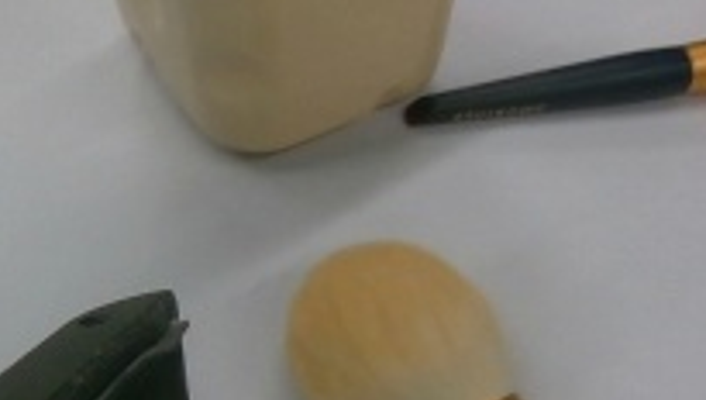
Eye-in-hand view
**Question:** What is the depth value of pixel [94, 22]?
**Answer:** Approximately 25.9cm.

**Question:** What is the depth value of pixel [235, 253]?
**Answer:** Approximately 20.6cm.

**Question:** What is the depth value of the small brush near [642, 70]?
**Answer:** Approximately 24.4cm.

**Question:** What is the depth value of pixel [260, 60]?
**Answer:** Approximately 19.2cm.

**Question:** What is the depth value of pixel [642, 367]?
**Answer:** Approximately 18.9cm.

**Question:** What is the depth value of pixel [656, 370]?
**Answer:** Approximately 18.8cm.

